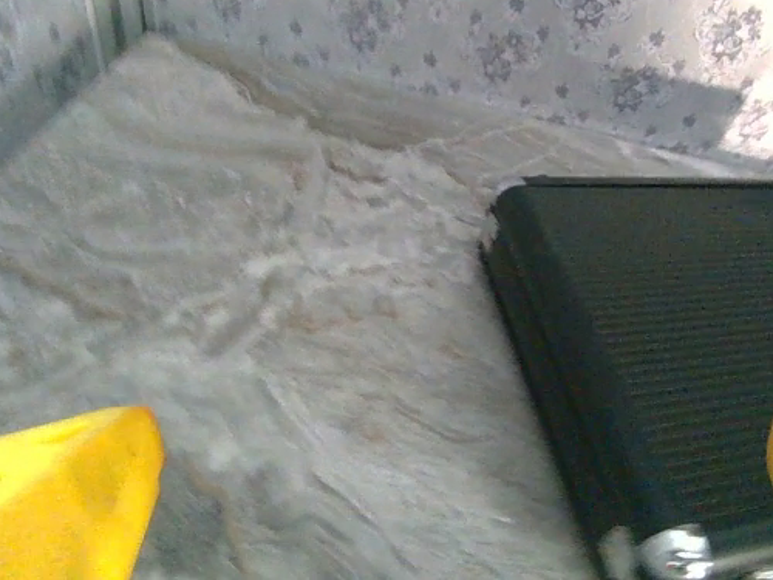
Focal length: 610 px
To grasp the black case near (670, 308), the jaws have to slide right.
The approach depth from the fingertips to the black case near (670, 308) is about 17 centimetres.
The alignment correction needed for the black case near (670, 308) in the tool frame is 10 centimetres right and 9 centimetres down.
